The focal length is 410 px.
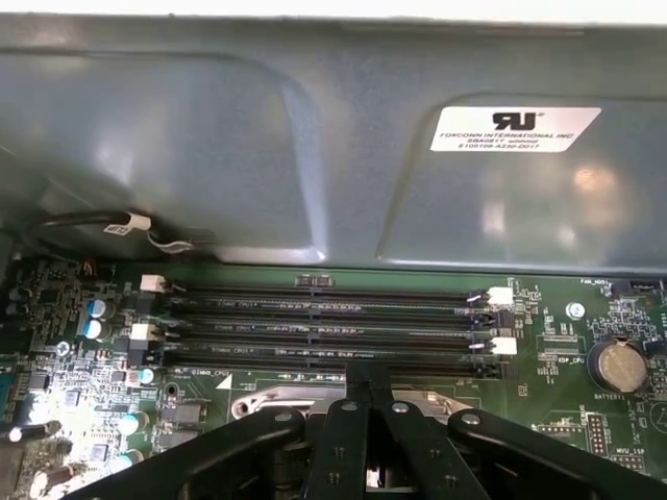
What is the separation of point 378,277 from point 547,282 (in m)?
0.08

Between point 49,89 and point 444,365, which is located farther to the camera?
point 444,365

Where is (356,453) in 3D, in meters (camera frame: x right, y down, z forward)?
(0.005, 0.040, 0.083)

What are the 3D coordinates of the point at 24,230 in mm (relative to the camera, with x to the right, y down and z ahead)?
(-116, -9, 152)

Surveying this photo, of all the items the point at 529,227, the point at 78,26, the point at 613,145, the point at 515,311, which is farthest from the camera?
the point at 515,311

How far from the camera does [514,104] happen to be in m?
0.08

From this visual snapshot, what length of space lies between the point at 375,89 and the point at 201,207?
3.37 inches

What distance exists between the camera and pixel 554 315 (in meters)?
0.18

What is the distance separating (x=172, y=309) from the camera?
0.575ft

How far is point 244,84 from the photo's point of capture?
0.08 metres

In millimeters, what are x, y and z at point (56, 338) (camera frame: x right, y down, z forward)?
(-124, 37, 181)

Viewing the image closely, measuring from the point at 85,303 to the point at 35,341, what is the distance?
2.6cm

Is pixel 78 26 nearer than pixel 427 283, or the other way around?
pixel 78 26

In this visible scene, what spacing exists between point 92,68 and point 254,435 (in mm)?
82

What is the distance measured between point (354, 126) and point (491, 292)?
112 mm

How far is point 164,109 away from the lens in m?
0.09

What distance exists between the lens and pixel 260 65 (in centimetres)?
7.0

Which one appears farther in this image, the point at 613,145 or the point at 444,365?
the point at 444,365

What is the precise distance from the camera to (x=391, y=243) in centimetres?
15.7

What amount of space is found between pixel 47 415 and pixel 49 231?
0.09 metres

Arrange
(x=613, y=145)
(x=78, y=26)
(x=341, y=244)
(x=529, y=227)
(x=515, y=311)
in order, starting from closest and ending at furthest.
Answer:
(x=78, y=26) < (x=613, y=145) < (x=529, y=227) < (x=341, y=244) < (x=515, y=311)

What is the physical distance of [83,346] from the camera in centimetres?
18.0

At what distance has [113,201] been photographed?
5.32 inches
